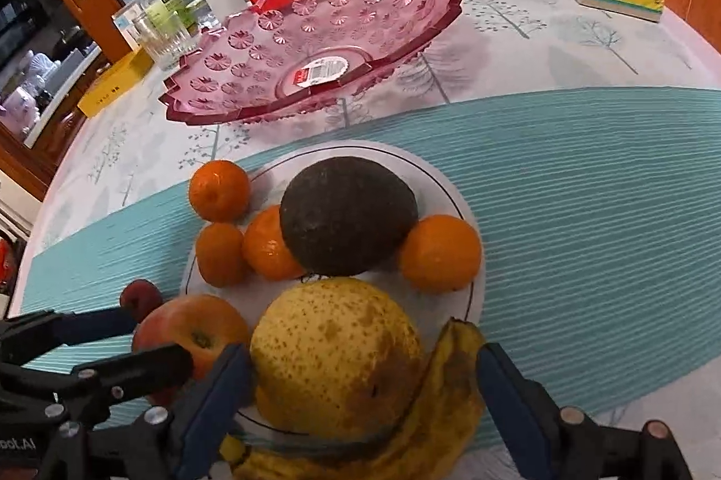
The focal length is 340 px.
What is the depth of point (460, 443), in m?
0.120
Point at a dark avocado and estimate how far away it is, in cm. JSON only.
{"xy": [348, 212], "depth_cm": 13.6}
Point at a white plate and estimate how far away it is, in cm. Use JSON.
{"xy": [433, 190], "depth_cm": 20.3}
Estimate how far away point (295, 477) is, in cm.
11.9
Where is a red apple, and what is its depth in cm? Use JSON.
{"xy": [201, 322], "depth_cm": 15.2}
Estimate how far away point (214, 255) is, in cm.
18.4
